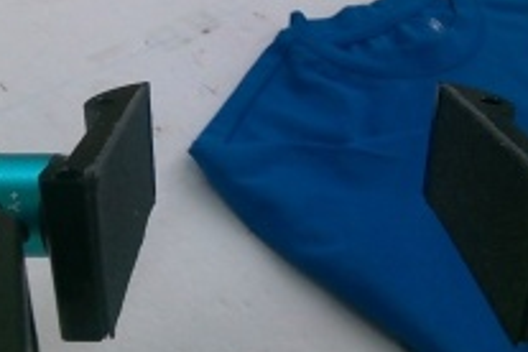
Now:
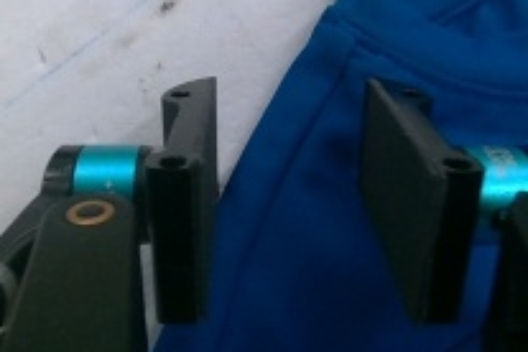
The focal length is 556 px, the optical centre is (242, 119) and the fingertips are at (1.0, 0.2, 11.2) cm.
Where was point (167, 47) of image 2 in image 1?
[205, 45]
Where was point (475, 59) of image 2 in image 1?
[349, 58]
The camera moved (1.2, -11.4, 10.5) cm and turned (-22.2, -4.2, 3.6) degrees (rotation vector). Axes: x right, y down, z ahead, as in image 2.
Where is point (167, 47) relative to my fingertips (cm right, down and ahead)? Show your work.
In image 1: (205, 45)
Lens distortion: small
With the camera's turn undone = (205, 45) rotated by (22.2, 4.2, -3.6) degrees = (231, -197)
Disparity in y = -197 - 47 = -244 px
Pixels from centre = -197 - 119 = -316 px
Depth = (focal length · move down - pixels from centre · move ahead) / disparity = (556 · (-11.4) - (-316) · 10.5) / (-244) = (-6338.4 - (-3318)) / (-244) = -3020.4 / (-244) = 12.4 cm
Right of the camera = (x - centre x) · depth / focal length = (167 - 242) · 12.4 / 556 = -1.7 cm
Down from the camera = (y - centre y) · depth / focal length = (47 - 119) · 12.4 / 556 = -1.6 cm
From the fingertips = (right, down, depth) - fingertips = (-1.7, -1.6, 12.4) - (1.0, 0.2, 11.2) = (-2.7, -1.8, 1.2) cm
Between the fingers? no
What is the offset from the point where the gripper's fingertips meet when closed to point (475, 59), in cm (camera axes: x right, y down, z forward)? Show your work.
In image 1: (349, 58)
Lens distortion: small
With the camera's turn undone = (349, 58) rotated by (22.2, 4.2, -3.6) degrees = (398, -196)
Disparity in y = -196 - 59 = -255 px
Pixels from centre = -196 - 119 = -315 px
Depth = (focal length · move down - pixels from centre · move ahead) / disparity = (556 · (-11.4) - (-315) · 10.5) / (-255) = (-6338.4 - (-3307.5)) / (-255) = -3030.9 / (-255) = 11.9 cm
Right of the camera = (x - centre x) · depth / focal length = (475 - 242) · 11.9 / 556 = 5.0 cm
Down from the camera = (y - centre y) · depth / focal length = (59 - 119) · 11.9 / 556 = -1.3 cm
From the fingertips = (right, down, depth) - fingertips = (5.0, -1.3, 11.9) - (1.0, 0.2, 11.2) = (4.0, -1.5, 0.7) cm
Between the fingers? maybe
